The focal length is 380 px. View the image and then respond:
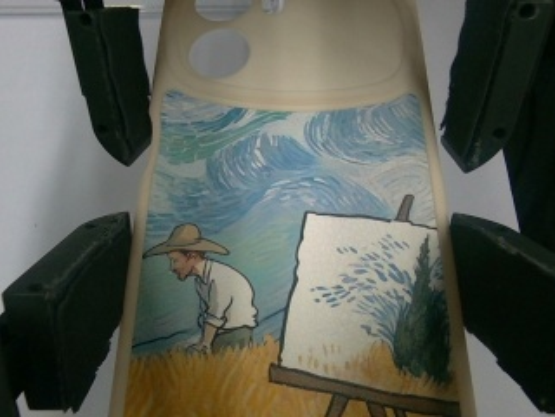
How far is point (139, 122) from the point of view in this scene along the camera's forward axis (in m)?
0.109

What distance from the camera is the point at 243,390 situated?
75mm

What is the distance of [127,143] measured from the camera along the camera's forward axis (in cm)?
10.4

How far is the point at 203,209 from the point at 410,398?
0.191 ft

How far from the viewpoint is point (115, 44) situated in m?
0.095

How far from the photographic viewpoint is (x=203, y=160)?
9.0cm

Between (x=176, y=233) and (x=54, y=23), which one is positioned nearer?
(x=176, y=233)

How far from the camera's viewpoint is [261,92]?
0.316 ft

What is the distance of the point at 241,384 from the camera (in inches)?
2.95

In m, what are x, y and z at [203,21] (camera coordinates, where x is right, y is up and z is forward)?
(-0.021, 0.052, 0.103)

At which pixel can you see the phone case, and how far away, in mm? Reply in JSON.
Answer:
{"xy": [287, 216], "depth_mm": 86}

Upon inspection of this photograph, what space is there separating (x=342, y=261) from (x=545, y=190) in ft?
0.631

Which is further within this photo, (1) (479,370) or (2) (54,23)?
(2) (54,23)

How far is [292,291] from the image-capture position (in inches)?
3.20

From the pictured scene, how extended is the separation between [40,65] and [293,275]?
0.772 ft

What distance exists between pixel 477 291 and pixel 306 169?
0.045m

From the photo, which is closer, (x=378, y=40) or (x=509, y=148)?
(x=378, y=40)

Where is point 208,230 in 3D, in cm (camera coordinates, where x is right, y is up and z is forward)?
(-1.6, -0.5, 8.4)
